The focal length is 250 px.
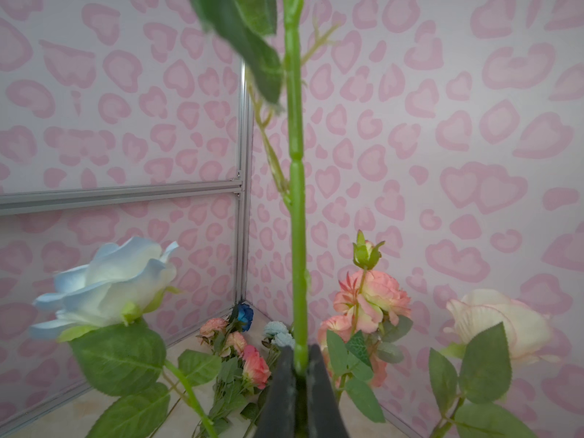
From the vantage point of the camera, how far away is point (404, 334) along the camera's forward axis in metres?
0.25

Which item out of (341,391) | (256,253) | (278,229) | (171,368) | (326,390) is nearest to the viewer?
(326,390)

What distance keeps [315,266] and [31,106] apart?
64.7 centimetres

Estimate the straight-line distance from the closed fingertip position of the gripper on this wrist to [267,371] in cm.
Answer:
53.1

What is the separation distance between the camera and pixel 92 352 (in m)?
0.16

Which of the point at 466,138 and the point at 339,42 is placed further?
the point at 339,42

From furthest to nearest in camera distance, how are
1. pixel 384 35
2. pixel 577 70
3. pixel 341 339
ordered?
pixel 384 35 > pixel 577 70 > pixel 341 339

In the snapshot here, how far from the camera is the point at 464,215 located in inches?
16.84

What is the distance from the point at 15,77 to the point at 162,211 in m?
0.33

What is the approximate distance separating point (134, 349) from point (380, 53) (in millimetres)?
582

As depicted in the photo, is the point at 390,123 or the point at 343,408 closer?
the point at 390,123

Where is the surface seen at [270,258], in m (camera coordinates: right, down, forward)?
(-0.067, 0.118, 0.787)

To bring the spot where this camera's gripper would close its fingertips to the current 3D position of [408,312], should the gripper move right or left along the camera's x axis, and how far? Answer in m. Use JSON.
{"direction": "right", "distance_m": 0.114}

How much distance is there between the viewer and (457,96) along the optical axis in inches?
16.31

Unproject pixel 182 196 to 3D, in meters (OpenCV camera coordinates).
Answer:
(-0.282, -0.055, 0.641)

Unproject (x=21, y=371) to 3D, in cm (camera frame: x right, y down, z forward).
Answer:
(-56.5, 29.7, 52.4)

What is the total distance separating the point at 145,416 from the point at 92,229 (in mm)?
518

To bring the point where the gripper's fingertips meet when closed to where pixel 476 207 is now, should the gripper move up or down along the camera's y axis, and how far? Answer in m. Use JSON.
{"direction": "up", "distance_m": 0.070}

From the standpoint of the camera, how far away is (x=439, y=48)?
423mm

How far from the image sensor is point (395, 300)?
23.1 centimetres

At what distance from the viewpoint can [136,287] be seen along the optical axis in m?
0.17

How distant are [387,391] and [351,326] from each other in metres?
0.47

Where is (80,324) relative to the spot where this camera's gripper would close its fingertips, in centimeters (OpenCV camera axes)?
(-14.0, 1.4, 7.0)

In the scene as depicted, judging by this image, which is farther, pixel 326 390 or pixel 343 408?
pixel 343 408

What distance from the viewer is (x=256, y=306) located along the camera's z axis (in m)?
0.87

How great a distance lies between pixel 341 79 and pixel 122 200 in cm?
54.5

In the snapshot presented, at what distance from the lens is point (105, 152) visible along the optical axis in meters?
0.54
